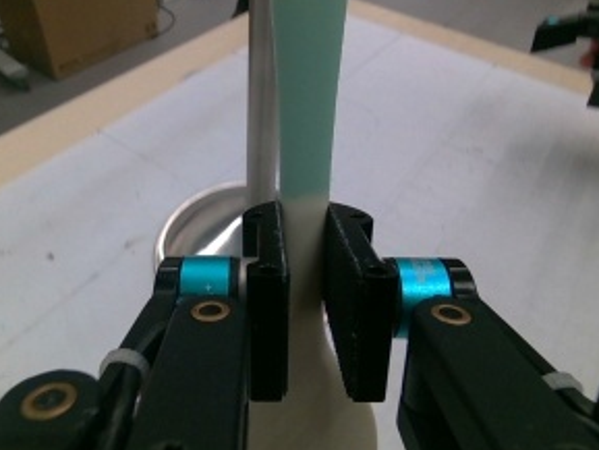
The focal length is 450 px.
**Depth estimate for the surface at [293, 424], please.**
Close to 11.7 cm.

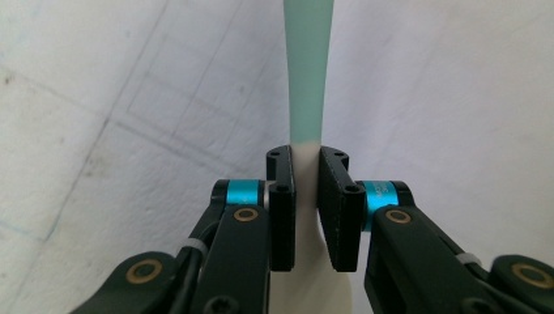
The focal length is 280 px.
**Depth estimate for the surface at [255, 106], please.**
Close to 13.5 cm.

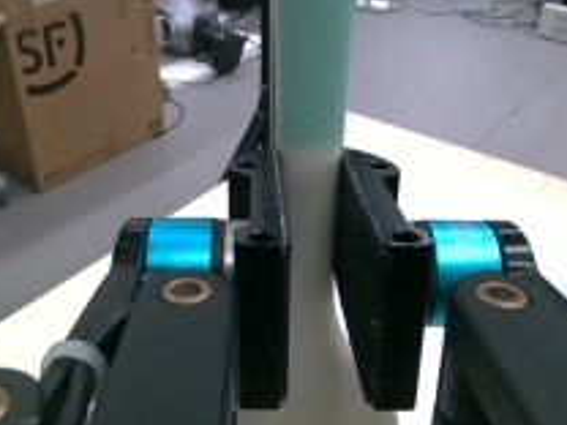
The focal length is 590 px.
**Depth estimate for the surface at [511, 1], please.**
Close to 367.4 cm.

